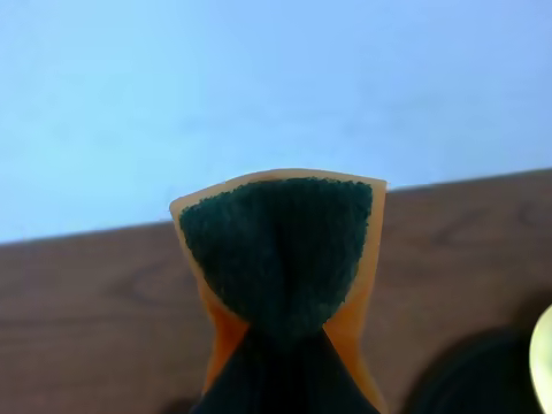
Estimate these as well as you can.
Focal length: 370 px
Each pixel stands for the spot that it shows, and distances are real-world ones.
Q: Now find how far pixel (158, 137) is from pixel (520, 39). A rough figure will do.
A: The distance of pixel (520, 39) from pixel (158, 137) is about 431 millimeters.
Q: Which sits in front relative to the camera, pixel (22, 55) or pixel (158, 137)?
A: Of the two, pixel (22, 55) and pixel (158, 137), the one nearest the camera is pixel (22, 55).
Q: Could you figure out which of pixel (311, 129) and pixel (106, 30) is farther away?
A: Out of pixel (311, 129) and pixel (106, 30), the one further from the camera is pixel (311, 129).
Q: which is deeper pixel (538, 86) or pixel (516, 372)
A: Of the two, pixel (538, 86) and pixel (516, 372), the farther is pixel (538, 86).
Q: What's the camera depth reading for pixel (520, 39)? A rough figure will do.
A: In this image, the depth of pixel (520, 39) is roughly 423 millimeters.
